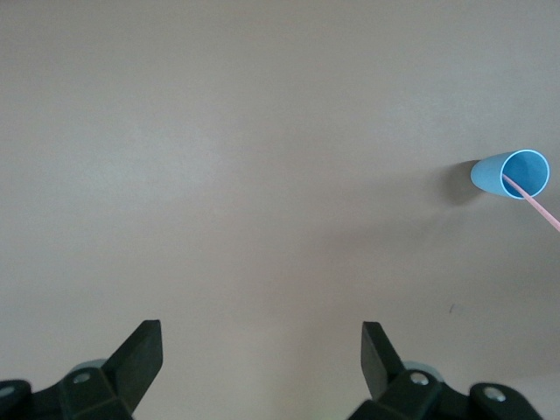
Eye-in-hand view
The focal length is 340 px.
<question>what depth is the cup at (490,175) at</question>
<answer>56.2 cm</answer>
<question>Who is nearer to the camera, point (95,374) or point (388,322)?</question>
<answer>point (95,374)</answer>
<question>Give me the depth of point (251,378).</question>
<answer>66.7 cm</answer>
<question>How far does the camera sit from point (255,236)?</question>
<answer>63.2 cm</answer>
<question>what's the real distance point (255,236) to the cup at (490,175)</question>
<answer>41.8 cm</answer>
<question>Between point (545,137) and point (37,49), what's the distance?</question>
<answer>92.4 cm</answer>
